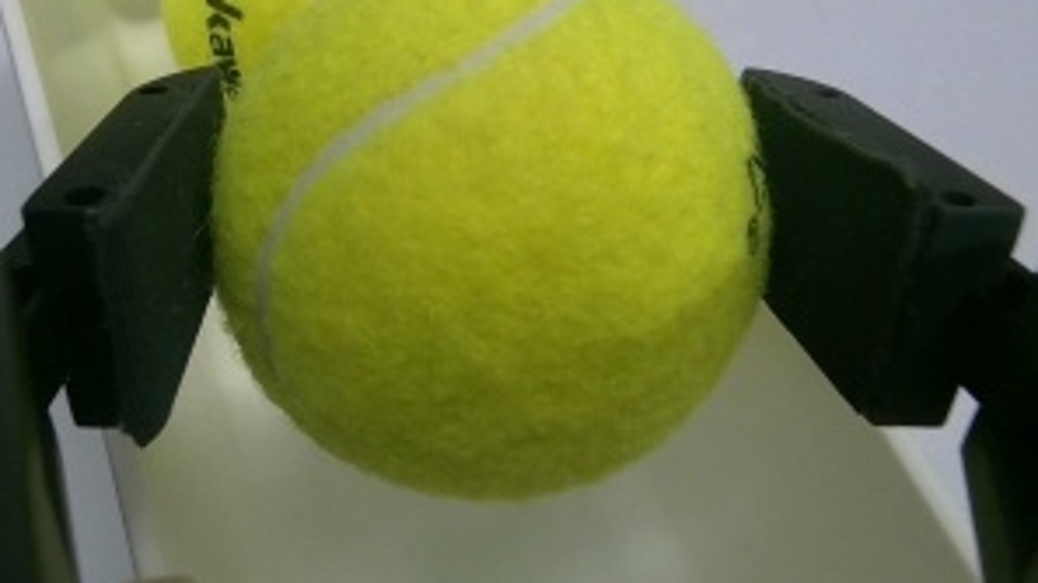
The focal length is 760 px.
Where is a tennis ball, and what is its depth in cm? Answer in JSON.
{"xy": [494, 218], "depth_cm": 7.5}
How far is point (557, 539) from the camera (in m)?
0.18
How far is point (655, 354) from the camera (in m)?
0.08
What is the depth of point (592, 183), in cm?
7.6
